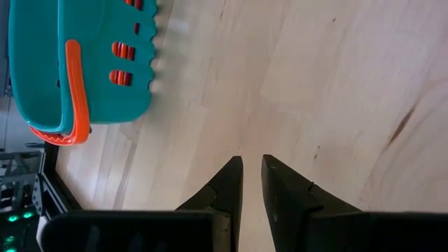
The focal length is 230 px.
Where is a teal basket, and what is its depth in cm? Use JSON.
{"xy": [49, 22], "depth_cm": 28.5}
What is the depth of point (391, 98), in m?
0.136
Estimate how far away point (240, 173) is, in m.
0.085
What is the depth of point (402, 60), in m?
0.133
